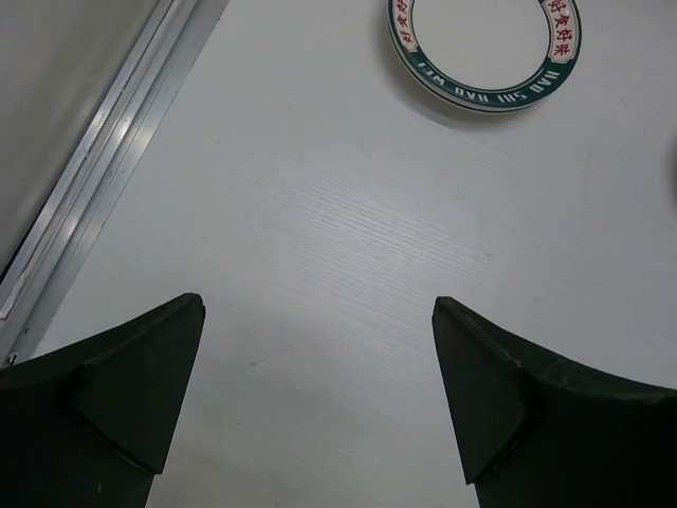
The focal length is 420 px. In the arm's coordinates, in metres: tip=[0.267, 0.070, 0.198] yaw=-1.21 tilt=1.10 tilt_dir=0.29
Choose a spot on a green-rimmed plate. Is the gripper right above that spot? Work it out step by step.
Green-rimmed plate: at (467, 48)
Spot straight below the gripper: (293, 328)
Offset right in the picture ≈ 0.157 m
Offset up in the picture ≈ 0.263 m
Picture right, in the arm's axes = (cos(yaw), sin(yaw)) = (cos(-1.21), sin(-1.21)) = (0.353, -0.936)
Picture up, in the arm's axes = (-sin(yaw), cos(yaw)) = (0.936, 0.353)
Move = offset right * picture right + offset up * picture up = 0.157 * (0.353, -0.936) + 0.263 * (0.936, 0.353) = (0.302, -0.054) m
Target = tip + move = (0.267, 0.070) + (0.302, -0.054) = (0.569, 0.016) m
Distance to move = sqrt(0.302^2 + (-0.054)^2) = 0.307 m
Lined up (within 0.02 m)? 0.307 >= 0.02, so no
